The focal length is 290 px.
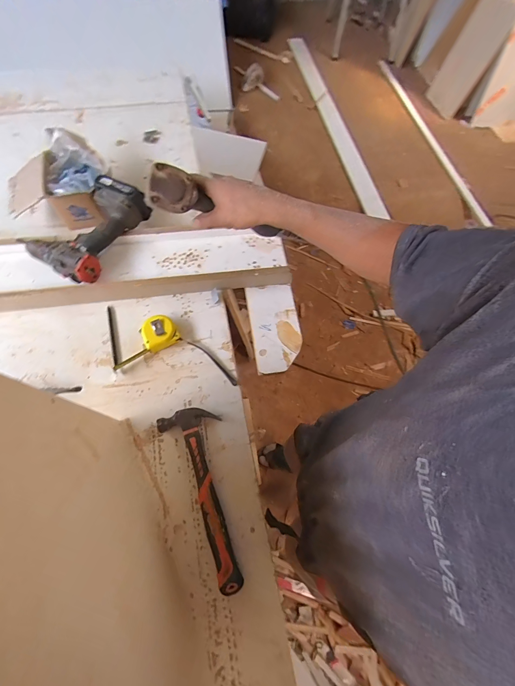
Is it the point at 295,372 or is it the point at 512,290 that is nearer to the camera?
the point at 512,290

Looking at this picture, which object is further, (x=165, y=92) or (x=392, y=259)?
(x=165, y=92)

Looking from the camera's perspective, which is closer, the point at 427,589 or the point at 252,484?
the point at 427,589

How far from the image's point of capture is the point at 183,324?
2.005 ft

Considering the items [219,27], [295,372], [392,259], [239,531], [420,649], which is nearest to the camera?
[420,649]

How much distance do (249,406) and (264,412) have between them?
0.073 meters

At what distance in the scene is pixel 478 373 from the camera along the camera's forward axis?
0.202 metres

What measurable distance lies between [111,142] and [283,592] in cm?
154.2

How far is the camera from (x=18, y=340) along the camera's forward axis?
0.584 metres

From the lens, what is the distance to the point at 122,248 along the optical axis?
654 mm

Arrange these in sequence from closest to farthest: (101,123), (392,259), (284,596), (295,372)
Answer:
(392,259)
(101,123)
(284,596)
(295,372)

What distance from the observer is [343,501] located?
0.301 metres

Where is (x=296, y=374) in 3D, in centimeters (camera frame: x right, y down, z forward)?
(18.4, 15.1, 139.7)

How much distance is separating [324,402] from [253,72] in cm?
247.3

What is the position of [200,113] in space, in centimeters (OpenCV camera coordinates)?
(-30.7, -123.6, 158.5)

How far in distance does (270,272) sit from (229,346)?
0.613 feet

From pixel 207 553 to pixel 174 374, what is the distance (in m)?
0.303

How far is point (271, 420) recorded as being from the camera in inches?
51.59

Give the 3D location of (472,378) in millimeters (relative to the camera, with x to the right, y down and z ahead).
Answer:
(149, 24, 204)

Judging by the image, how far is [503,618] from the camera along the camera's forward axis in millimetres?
151

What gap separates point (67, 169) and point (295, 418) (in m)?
1.154

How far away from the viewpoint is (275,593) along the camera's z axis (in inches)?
17.75

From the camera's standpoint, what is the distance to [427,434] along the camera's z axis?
217 mm
